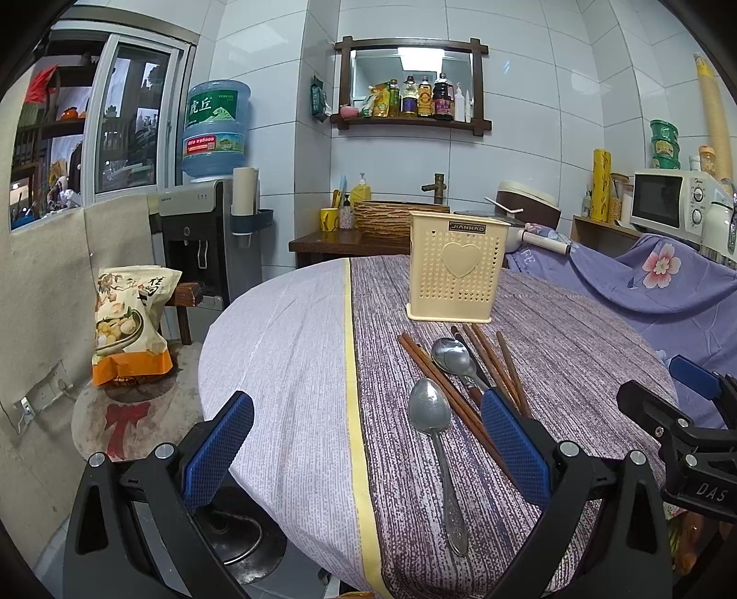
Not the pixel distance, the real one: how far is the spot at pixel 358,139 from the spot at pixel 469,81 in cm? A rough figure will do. roughly 66cm
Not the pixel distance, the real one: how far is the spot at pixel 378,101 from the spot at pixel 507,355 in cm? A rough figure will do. roughly 127cm
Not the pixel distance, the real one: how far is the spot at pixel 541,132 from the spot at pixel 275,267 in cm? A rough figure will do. roughly 144cm
